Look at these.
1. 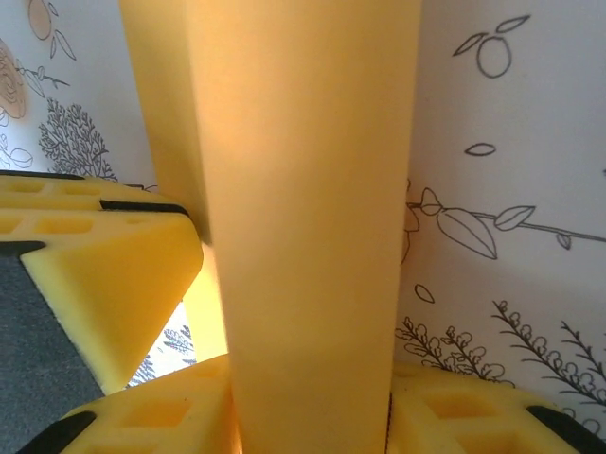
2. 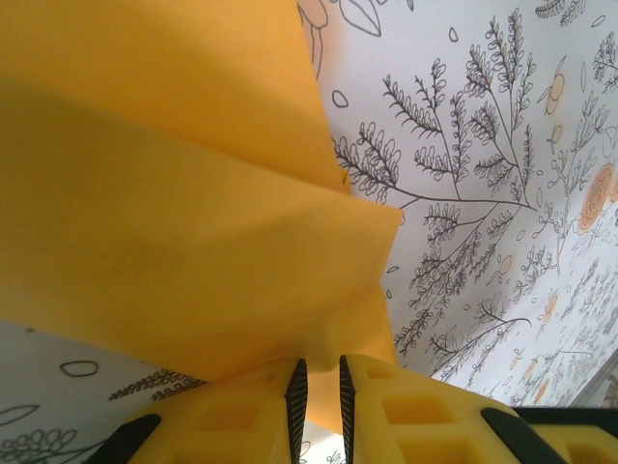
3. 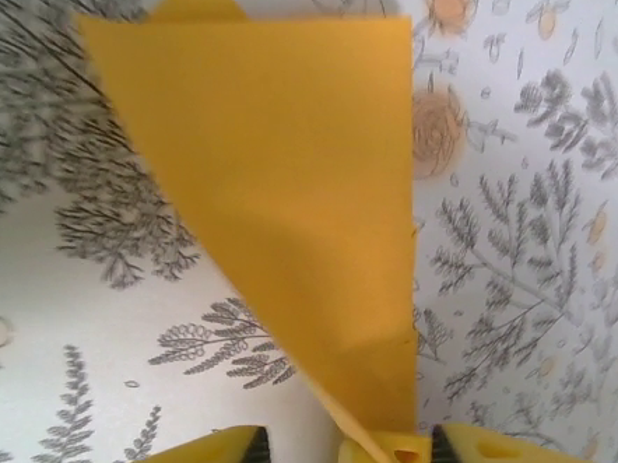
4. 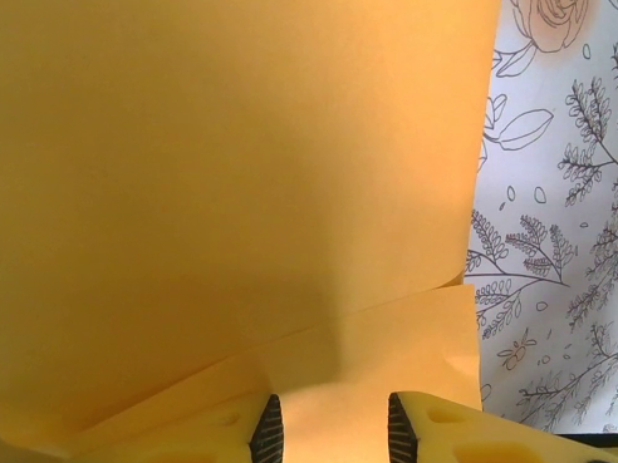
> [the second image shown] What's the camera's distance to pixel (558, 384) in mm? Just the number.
322
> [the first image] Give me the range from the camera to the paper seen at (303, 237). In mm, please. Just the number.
52
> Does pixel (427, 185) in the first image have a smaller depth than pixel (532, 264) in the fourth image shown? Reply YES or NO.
YES
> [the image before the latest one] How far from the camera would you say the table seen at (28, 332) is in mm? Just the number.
118
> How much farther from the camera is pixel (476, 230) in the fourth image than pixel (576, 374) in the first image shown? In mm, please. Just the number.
51
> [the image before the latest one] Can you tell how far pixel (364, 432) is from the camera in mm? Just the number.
150
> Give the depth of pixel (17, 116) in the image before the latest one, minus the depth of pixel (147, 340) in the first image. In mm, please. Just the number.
27
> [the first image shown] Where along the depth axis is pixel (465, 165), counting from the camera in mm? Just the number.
61
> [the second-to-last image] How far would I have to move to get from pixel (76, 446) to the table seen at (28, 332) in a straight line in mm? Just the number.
32
